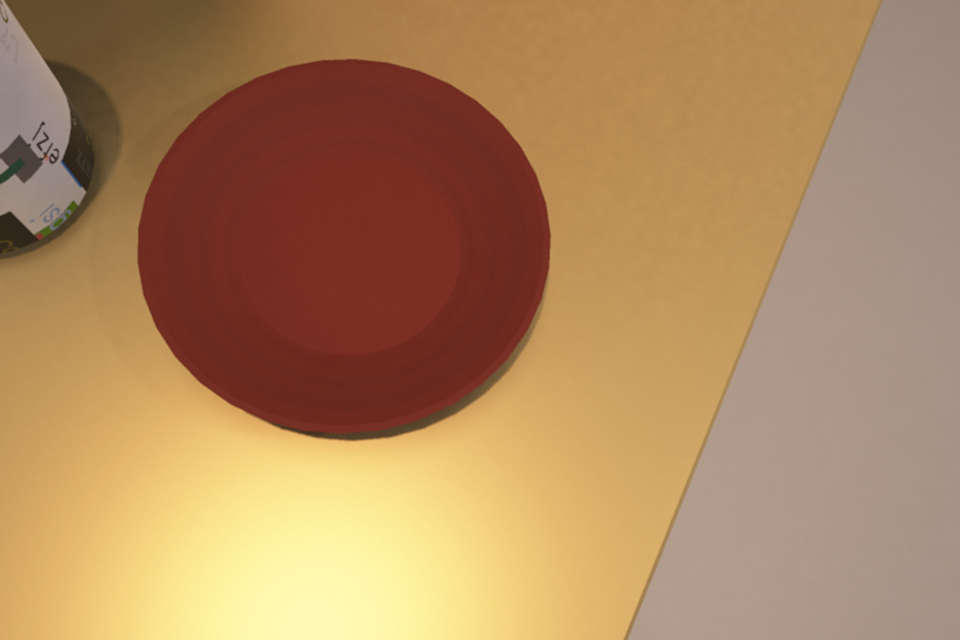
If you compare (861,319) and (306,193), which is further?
(861,319)

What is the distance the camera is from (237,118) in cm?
35.5

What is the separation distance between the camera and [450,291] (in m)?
0.353

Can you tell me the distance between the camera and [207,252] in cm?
34.3

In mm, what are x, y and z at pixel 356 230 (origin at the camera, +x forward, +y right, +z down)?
(358, -53, -38)

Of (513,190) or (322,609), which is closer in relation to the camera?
(322,609)

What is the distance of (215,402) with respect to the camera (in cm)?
33.4

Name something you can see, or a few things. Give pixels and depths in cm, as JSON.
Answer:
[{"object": "plate", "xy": [343, 246], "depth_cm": 35.6}]

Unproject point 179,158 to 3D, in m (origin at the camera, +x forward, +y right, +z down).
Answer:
(0.343, -0.124, -0.066)

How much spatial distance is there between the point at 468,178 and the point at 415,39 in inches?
3.28

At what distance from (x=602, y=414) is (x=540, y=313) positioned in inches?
1.97

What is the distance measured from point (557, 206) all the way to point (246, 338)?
0.481 ft

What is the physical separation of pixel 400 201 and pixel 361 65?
6.1 cm

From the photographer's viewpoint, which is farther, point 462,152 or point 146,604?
point 462,152

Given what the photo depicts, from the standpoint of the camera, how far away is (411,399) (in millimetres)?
321

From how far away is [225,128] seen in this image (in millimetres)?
353

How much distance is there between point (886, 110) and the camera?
60.25 inches

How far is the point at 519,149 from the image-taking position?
0.356 meters
